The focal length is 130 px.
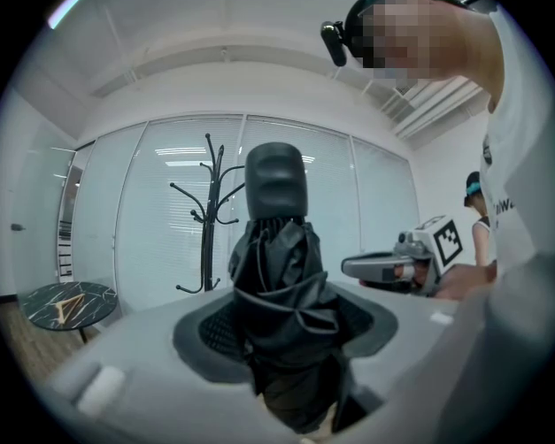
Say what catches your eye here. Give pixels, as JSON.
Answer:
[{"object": "folded umbrella", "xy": [276, 287]}]

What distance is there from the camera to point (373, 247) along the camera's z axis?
1.256 m

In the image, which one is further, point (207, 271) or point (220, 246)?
point (220, 246)

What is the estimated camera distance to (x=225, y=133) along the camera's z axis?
111.8 centimetres

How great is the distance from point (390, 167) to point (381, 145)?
33.9 cm

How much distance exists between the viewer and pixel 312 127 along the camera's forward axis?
1258mm

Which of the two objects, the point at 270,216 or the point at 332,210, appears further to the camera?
the point at 332,210

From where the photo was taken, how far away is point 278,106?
1.216 meters

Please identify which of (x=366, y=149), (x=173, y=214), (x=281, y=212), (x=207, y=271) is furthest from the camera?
(x=366, y=149)

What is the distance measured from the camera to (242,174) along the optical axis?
44.23 inches

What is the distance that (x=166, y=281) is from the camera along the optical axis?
2.969ft

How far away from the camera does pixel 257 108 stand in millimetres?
1176

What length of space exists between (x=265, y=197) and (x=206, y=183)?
116.2 cm

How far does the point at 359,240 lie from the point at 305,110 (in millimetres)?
1587

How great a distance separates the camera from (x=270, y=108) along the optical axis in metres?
1.199

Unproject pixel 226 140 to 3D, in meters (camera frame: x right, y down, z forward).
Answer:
(-0.495, -0.786, 1.116)

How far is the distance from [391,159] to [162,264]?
2.938 metres

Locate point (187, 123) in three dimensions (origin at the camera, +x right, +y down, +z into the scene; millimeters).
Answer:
(-948, -1030, 1046)
